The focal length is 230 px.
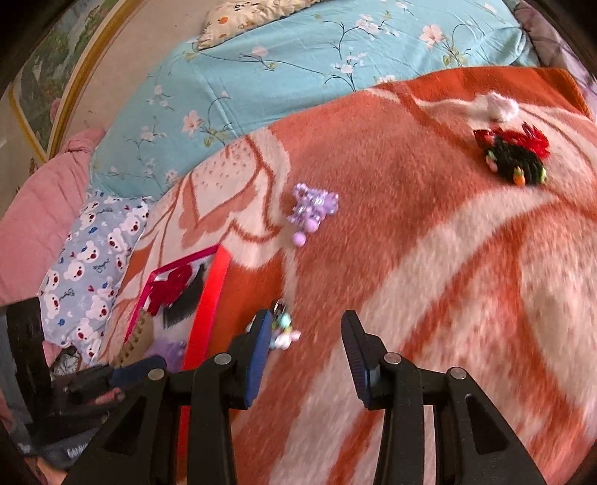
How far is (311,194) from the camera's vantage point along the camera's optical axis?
29.3 centimetres

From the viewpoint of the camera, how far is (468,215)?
0.159 m

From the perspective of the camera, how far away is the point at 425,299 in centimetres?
14.8

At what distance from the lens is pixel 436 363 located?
11.6 centimetres

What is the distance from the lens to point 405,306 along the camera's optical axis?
15.4 cm

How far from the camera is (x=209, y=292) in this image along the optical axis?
0.886 feet

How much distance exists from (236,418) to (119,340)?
0.392 m

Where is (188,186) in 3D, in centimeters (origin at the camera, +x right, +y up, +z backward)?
(-29.5, 17.6, -51.9)

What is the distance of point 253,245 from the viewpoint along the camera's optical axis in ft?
1.119

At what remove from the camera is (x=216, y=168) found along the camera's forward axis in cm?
47.4

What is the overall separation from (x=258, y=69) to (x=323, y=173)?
29.4cm

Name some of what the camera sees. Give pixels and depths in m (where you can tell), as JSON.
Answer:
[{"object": "blue floral quilt", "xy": [299, 75], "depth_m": 0.363}, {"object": "bear-print pillow", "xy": [93, 269]}]

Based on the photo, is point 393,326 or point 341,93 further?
point 341,93

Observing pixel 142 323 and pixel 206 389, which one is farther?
pixel 142 323

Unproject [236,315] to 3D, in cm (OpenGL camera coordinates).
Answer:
(-8.3, -7.4, -27.2)

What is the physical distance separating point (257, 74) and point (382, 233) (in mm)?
423

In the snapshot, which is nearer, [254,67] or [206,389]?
[206,389]

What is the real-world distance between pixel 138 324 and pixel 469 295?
0.393 m
